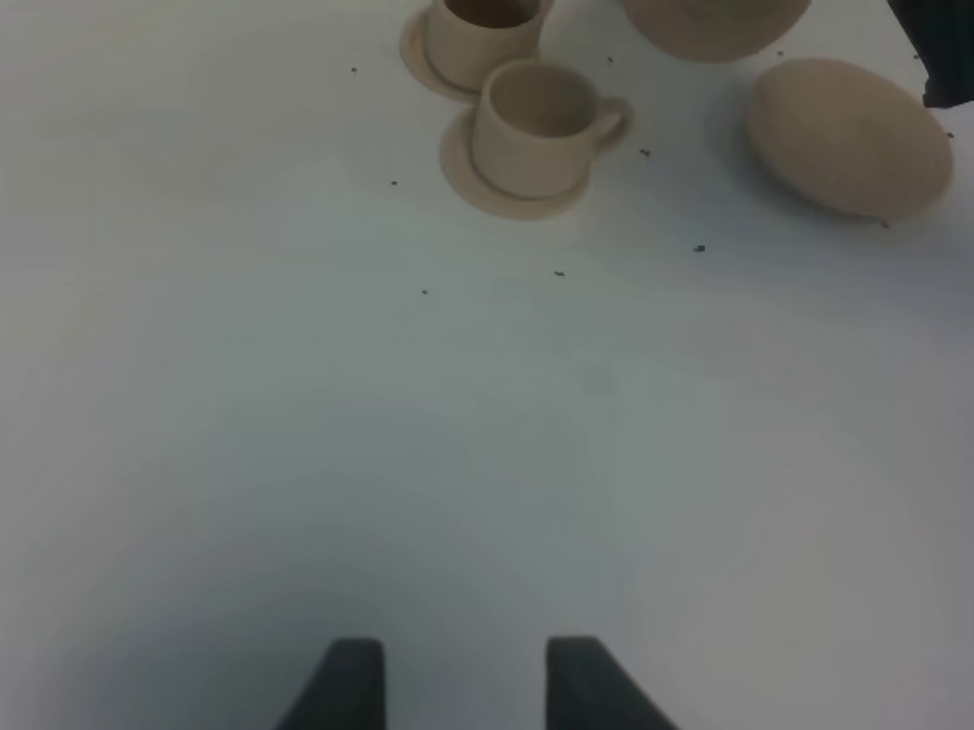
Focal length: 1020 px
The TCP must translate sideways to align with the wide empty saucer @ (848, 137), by 19.1 cm to the right.
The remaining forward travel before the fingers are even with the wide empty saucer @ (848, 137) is 39.9 cm.
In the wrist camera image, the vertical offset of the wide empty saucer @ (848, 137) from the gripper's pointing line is 0.3 cm up.
